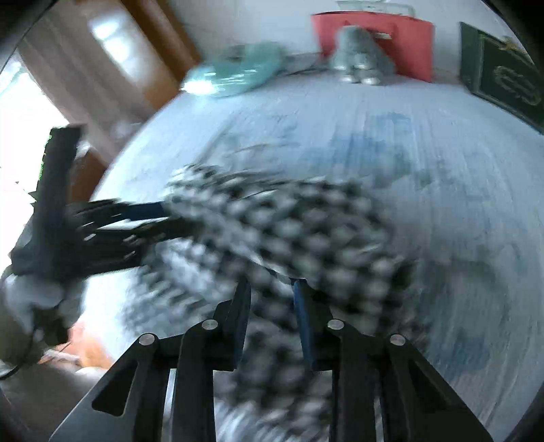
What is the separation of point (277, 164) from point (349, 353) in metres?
0.225

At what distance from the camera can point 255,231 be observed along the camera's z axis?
5.84 inches

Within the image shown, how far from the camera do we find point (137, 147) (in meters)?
0.456

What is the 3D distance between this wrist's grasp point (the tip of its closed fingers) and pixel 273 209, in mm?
53

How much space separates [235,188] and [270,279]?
3.07 inches

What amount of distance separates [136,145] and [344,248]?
586 mm

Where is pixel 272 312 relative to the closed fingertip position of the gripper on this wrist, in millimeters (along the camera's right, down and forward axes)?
(1, 23, 15)

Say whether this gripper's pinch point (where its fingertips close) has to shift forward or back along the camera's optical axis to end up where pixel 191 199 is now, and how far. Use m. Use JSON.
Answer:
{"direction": "forward", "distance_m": 0.057}

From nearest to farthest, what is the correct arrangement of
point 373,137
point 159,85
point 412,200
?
point 412,200, point 373,137, point 159,85

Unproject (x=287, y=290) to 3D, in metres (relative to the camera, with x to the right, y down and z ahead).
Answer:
(0.012, 0.042, 0.142)

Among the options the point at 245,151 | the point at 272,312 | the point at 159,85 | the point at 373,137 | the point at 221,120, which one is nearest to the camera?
the point at 272,312

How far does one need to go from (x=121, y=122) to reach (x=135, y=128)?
0.122 metres

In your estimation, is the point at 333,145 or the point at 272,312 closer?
the point at 272,312

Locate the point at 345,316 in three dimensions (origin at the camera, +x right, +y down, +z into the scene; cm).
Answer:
(4.7, 5.4, 11.8)

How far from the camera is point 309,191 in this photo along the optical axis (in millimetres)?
152

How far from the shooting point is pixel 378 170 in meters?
0.204

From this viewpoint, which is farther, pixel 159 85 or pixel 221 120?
pixel 159 85

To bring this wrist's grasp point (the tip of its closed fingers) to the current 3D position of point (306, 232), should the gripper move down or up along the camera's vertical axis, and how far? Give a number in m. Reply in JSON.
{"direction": "up", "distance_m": 0.034}

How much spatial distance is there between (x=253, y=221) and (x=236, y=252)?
0.030 meters

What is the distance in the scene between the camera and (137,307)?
7.33 inches

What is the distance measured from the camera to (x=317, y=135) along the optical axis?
0.834 feet

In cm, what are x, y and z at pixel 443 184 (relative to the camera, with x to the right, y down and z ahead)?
(18.8, -4.8, 17.0)

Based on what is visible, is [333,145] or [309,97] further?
[309,97]

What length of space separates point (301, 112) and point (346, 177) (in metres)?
0.150

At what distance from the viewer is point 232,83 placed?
35.6 centimetres

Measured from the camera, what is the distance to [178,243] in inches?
7.52

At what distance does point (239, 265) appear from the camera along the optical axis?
6.27 inches
